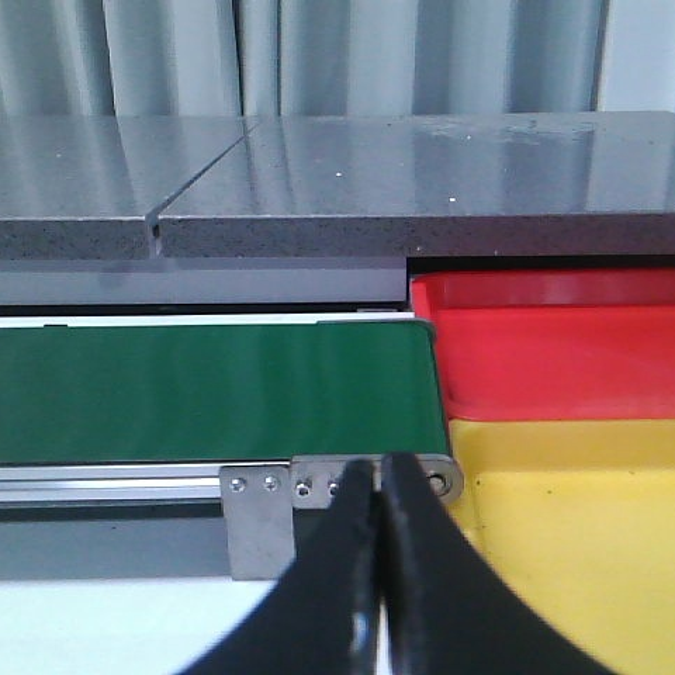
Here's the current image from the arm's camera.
If you stood in front of the camera, facing it, which way, left or right, would you turn your head to look straight at the green conveyor belt seen at (58, 394)?
a. left
b. right
Answer: b
If the camera pans steadily, which direction, right or left, keeps the yellow tray seen at (667, 540) in view the longest?
a. left
b. right
Answer: b
Moving the green conveyor belt seen at (58, 394) the greatest distance sideways to touch a side border, which border, right or left, would it touch?
a. left
b. right
Answer: b
